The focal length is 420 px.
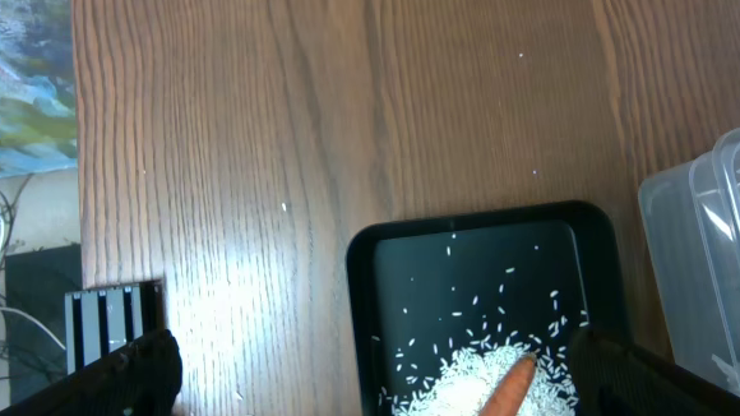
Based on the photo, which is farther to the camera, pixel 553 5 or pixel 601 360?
pixel 553 5

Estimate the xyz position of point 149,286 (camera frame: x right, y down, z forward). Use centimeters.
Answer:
(-17.3, 6.2, 32.5)

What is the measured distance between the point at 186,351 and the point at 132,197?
0.133m

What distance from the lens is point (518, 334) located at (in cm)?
31.5

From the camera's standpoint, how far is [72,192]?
4.108 feet

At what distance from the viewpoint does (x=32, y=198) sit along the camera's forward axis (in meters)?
1.255

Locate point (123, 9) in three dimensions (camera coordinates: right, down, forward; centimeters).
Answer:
(-21.6, -17.4, 35.9)

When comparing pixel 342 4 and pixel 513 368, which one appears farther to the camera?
pixel 342 4

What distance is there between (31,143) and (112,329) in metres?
0.981

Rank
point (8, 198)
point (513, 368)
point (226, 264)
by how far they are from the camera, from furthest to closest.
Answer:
1. point (8, 198)
2. point (226, 264)
3. point (513, 368)

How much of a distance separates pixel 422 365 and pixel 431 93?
0.707 ft

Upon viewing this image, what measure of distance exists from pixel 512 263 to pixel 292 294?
173 mm

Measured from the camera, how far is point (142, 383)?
8.3 cm

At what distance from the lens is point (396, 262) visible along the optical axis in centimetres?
32.4

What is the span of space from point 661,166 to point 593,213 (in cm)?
9.2

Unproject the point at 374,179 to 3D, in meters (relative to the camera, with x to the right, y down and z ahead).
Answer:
(0.004, -0.023, 0.334)

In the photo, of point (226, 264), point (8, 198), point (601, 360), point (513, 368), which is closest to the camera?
point (601, 360)

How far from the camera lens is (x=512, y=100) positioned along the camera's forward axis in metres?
0.337

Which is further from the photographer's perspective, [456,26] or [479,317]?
[456,26]

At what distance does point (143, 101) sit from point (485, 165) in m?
0.290

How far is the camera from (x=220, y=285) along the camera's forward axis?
33.1 cm

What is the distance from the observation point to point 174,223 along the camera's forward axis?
1.105ft

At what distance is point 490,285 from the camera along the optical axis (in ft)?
1.050
